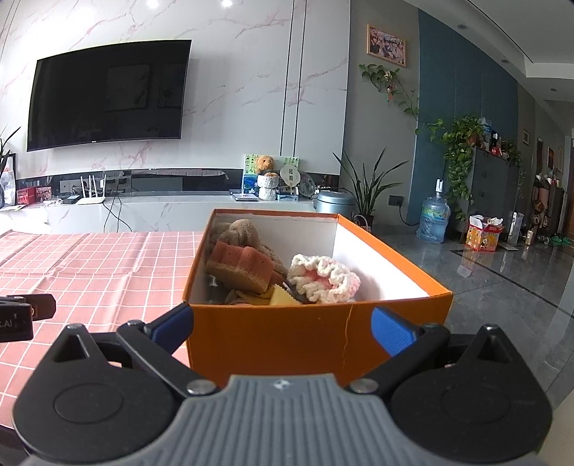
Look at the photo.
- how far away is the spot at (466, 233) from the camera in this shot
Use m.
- 2.303 m
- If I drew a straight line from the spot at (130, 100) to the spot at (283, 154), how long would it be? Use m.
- 1.131 m
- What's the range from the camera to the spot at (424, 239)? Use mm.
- 2291 mm
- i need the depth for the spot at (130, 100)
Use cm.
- 141.6 cm
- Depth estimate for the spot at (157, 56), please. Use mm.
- 1373 mm
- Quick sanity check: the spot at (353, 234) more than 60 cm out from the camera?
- no
